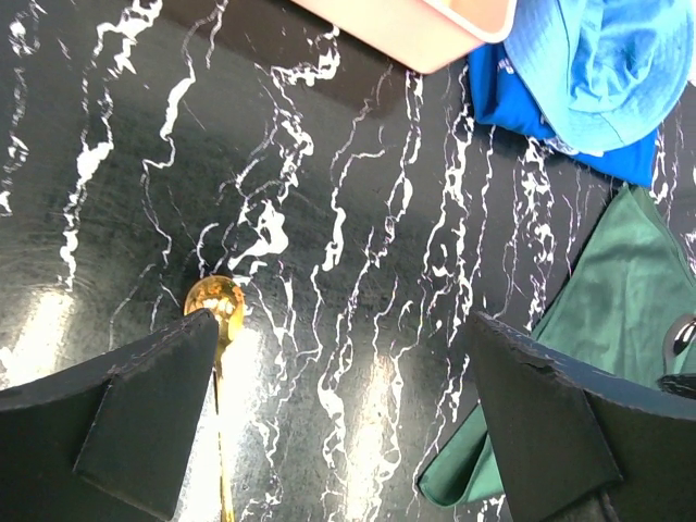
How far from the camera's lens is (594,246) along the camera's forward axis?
49.1 centimetres

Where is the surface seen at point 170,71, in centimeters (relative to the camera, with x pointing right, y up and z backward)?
(-12.5, 13.5, -29.2)

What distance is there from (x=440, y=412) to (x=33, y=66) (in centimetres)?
39.6

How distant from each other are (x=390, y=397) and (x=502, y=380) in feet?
0.839

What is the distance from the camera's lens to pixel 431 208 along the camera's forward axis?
1.275 feet

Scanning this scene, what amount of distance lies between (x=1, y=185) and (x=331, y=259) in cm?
21.6

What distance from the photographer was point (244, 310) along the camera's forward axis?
1.007 ft

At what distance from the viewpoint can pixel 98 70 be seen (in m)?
0.272

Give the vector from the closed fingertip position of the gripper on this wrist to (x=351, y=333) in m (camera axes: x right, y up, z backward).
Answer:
(0.004, -0.036, -0.196)

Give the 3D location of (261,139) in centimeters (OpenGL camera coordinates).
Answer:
(-6.6, 9.5, -31.9)

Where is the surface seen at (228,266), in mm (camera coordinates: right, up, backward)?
(-86, -1, -304)

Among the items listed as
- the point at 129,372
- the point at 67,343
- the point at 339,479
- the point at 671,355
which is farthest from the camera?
the point at 671,355

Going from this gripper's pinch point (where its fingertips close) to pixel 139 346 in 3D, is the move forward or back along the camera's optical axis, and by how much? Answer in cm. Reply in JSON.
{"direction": "back", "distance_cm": 4.6}

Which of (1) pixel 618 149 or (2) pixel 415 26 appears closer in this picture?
(2) pixel 415 26

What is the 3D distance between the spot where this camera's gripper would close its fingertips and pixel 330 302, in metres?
0.190

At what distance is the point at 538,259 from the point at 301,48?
31.4cm

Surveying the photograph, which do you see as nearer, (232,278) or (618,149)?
(232,278)

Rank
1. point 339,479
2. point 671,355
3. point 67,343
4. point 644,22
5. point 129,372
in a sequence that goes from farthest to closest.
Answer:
1. point 671,355
2. point 644,22
3. point 339,479
4. point 67,343
5. point 129,372

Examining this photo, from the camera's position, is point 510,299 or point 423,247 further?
point 510,299

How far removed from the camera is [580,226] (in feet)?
1.592

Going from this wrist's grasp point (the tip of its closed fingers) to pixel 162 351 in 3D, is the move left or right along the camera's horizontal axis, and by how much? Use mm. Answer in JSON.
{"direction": "left", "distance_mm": 43}

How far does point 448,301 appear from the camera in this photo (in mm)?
392

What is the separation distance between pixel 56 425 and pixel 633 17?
1.836ft

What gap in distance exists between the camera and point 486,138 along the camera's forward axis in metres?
0.425

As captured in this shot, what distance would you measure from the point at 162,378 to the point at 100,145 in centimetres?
22.9

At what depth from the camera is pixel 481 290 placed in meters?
0.411

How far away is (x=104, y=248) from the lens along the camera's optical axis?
0.269 metres
